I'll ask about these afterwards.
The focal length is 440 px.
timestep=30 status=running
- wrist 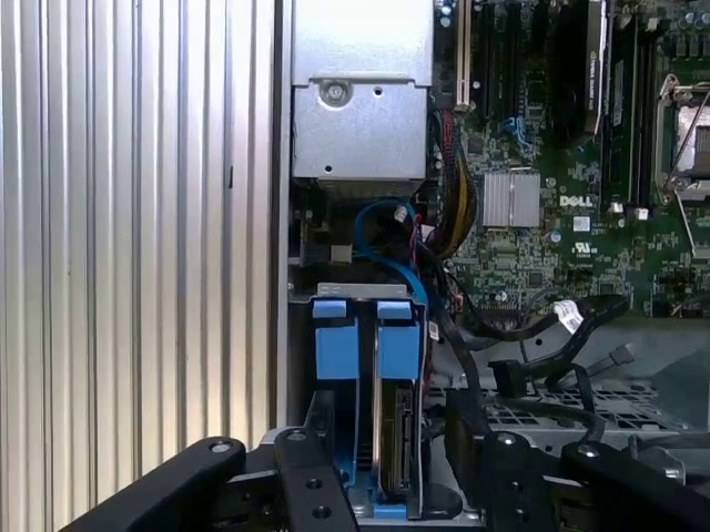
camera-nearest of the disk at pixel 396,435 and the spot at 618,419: The disk at pixel 396,435
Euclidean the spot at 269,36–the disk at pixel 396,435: 13.1 in
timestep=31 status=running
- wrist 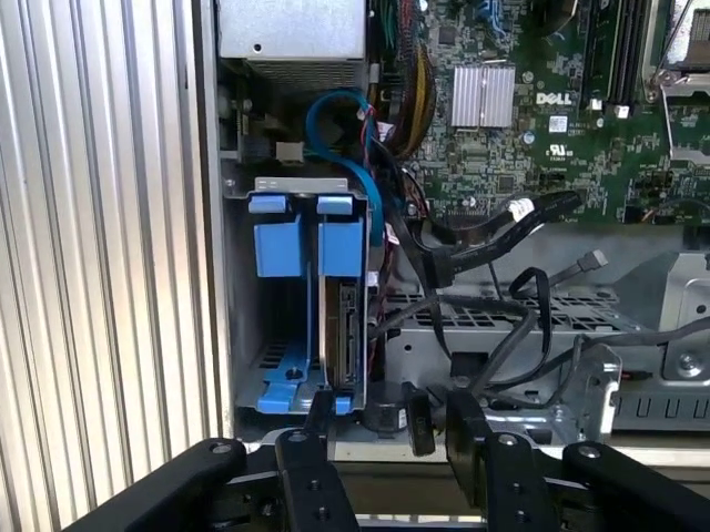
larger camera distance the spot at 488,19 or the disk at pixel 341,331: The spot at 488,19
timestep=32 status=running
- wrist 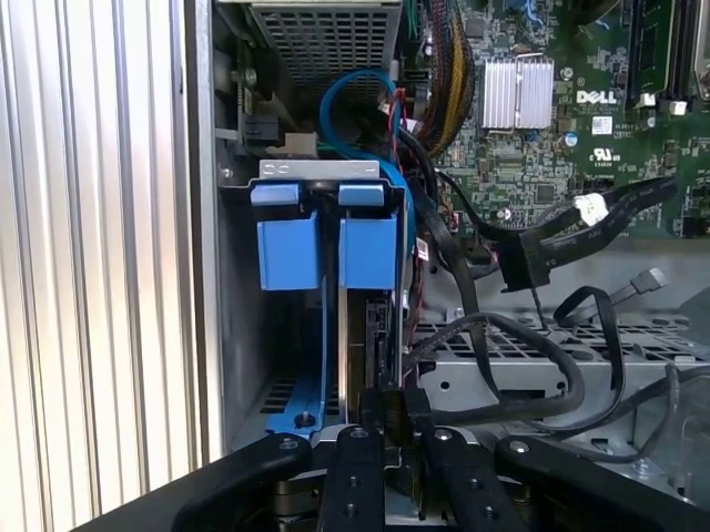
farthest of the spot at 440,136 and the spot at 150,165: The spot at 150,165
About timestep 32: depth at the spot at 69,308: 13.0 in
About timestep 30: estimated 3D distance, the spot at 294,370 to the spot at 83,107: 12.1 in
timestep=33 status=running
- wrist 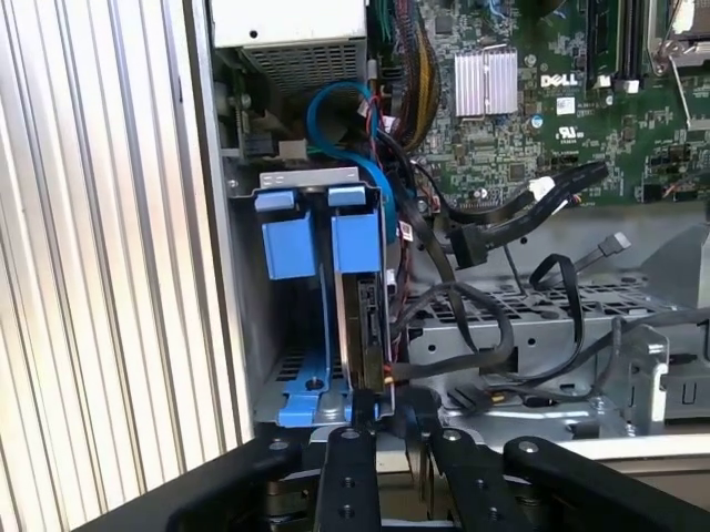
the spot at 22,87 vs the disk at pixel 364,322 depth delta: 5.0 in
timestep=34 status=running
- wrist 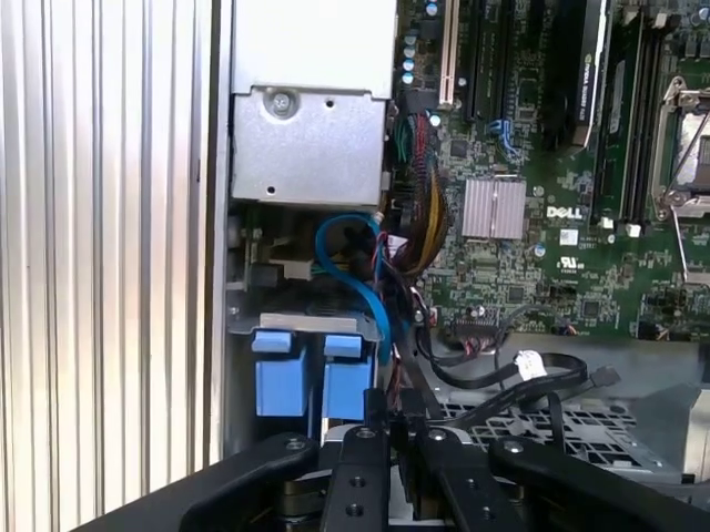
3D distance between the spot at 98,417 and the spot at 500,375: 13.3 in
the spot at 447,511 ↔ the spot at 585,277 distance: 11.5 in
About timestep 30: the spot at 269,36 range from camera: 14.6 in
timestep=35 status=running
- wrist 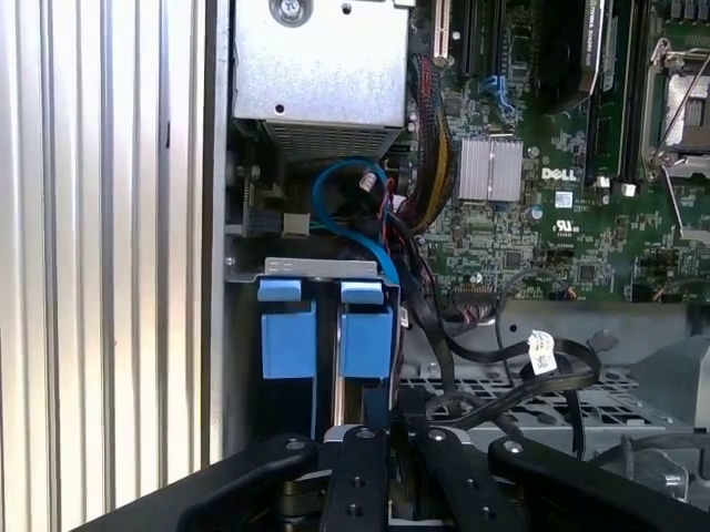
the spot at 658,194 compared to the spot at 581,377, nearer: The spot at 581,377
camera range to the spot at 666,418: 10.3 in
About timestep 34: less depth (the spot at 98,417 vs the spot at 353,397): The spot at 353,397
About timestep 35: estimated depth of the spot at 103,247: 12.5 in
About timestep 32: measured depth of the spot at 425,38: 10.6 in
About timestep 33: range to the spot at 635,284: 13.2 in
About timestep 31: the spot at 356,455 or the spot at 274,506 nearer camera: The spot at 274,506
